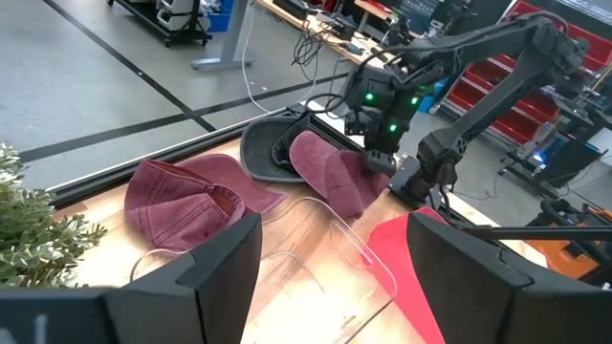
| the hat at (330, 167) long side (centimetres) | 19 |
